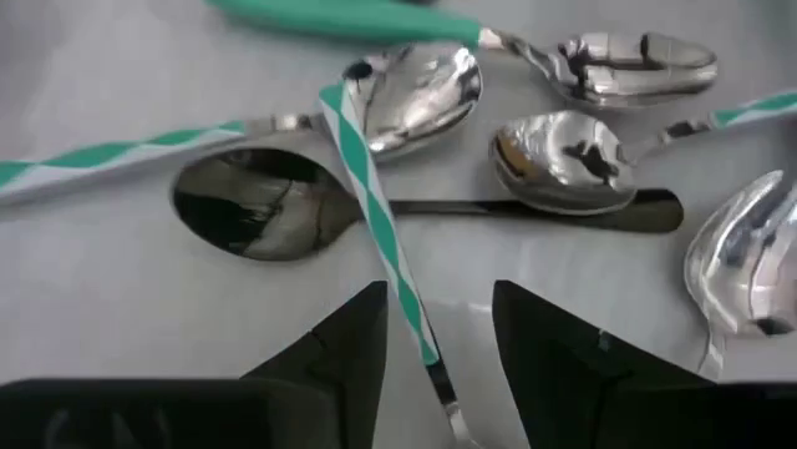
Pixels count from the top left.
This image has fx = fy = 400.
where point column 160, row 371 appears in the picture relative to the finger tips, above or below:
below
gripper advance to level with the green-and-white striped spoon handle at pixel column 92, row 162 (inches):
1.5
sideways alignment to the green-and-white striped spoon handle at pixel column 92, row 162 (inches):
4.6 to the left
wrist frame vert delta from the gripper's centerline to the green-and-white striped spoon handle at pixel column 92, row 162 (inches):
1.1 up
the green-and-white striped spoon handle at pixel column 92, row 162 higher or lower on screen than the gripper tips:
higher
